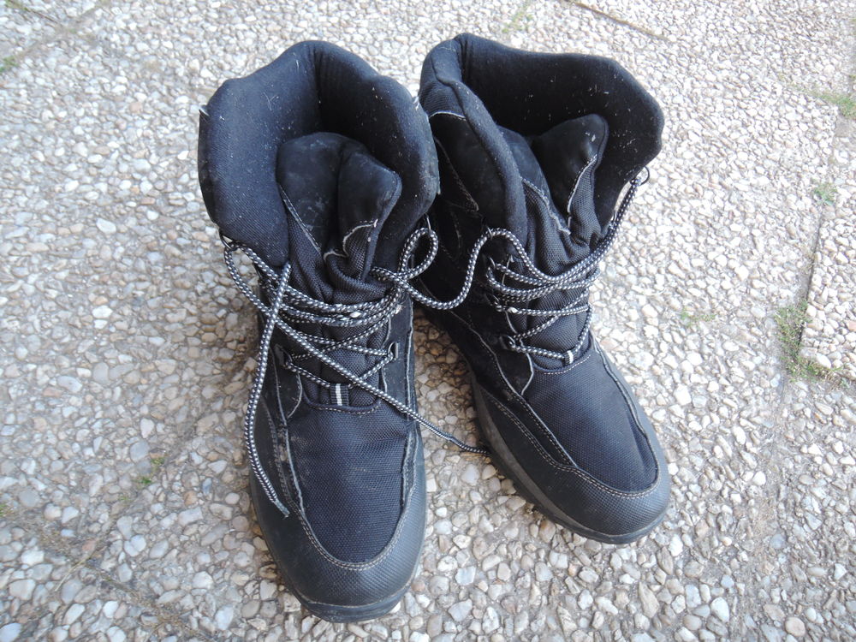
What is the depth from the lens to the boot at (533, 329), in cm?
39.5
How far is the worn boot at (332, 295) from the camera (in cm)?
36.3
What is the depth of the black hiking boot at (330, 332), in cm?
36.3
